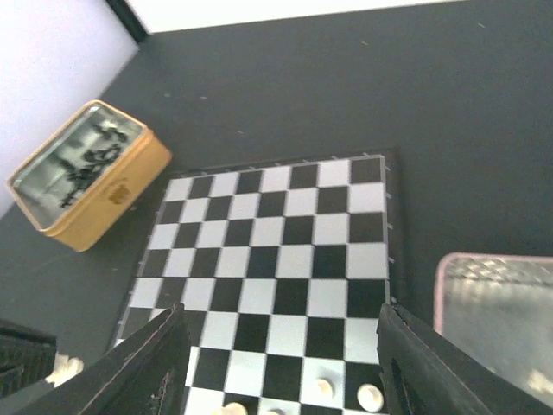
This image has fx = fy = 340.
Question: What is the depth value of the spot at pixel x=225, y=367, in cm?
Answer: ~27.8 centimeters

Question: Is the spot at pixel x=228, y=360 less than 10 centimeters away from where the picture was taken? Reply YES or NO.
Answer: NO

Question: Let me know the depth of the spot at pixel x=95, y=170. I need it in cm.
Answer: ~51.2 centimeters

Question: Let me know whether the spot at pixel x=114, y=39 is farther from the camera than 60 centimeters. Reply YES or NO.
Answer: YES

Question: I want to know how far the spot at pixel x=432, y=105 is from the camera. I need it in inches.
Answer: ~14.5 inches

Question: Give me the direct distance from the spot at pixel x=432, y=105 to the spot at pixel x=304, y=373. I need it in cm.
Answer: ~30.3 centimeters

